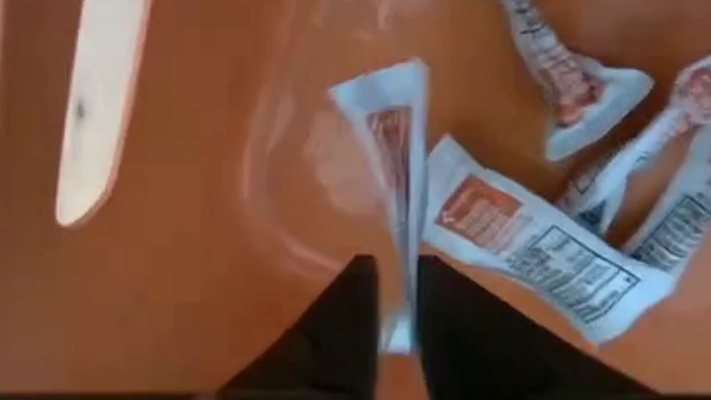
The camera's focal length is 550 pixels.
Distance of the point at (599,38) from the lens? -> It's 12.0 cm away.
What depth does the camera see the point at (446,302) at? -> About 8.4 cm from the camera.
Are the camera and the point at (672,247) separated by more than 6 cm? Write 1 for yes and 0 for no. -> 1
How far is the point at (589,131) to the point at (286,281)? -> Looks like 8.7 cm.
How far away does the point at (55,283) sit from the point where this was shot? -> The depth is 10.0 cm.
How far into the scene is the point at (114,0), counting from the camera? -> It's 14.4 cm away.
